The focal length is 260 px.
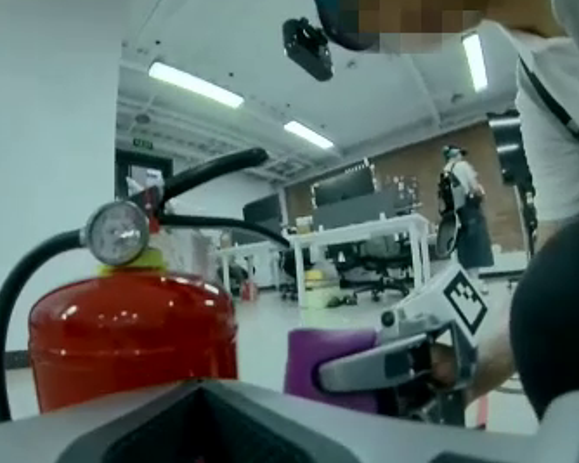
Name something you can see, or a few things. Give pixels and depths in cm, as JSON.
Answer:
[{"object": "cylinder", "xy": [132, 345], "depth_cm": 8.3}]

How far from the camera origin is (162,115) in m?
3.18

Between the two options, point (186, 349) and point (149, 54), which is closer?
point (186, 349)

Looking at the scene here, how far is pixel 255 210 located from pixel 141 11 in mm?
2487

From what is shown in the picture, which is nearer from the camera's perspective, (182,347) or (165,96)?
(182,347)

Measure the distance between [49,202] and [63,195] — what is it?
0.08 m

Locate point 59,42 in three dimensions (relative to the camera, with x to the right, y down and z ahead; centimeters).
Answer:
(-126.8, -122.9, 99.9)

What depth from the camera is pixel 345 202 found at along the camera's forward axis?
2.57 metres

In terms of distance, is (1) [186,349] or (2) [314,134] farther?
(2) [314,134]

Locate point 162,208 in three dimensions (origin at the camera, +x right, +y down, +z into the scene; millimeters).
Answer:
(-74, -14, 141)

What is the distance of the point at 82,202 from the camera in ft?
3.39

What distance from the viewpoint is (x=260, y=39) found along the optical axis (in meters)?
2.55

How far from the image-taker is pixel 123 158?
3.71 meters

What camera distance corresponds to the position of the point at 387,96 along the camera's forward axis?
13.158 ft

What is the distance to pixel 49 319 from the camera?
0.08 meters

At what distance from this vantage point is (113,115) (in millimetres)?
1245

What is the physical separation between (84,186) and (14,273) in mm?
1309

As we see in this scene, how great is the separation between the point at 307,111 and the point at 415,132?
224.8 centimetres
